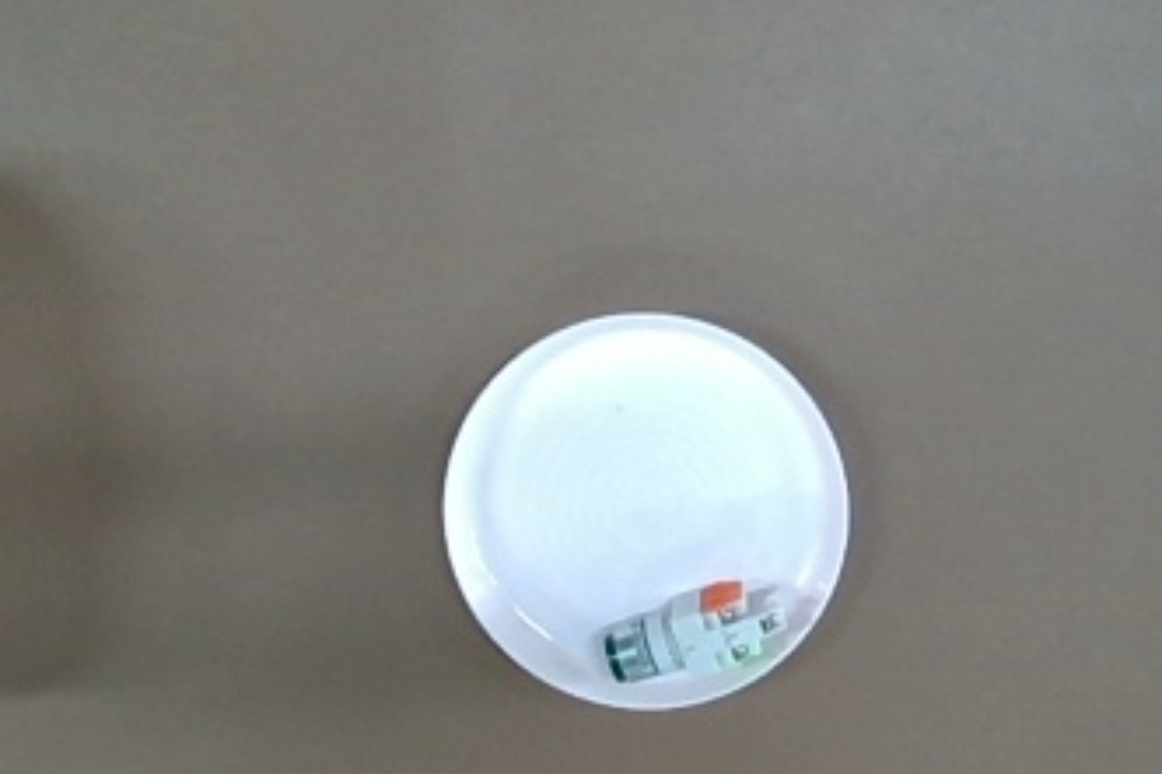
The real-world width of the pink plate is close to 18 cm.
The pink plate sits 63 cm from the camera.
